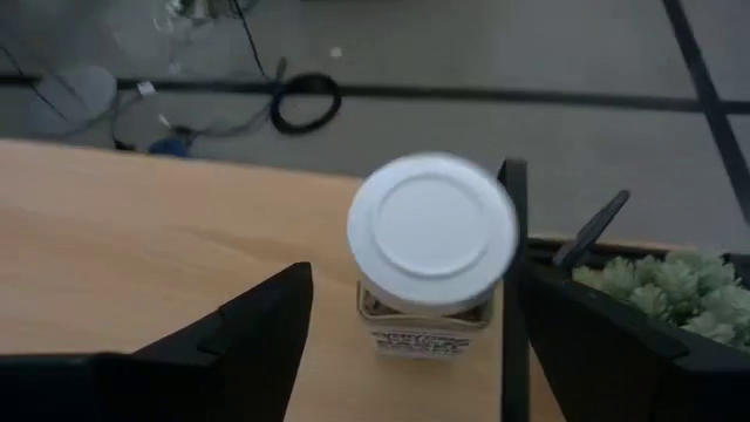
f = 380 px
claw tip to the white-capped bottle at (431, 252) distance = 1.2 cm
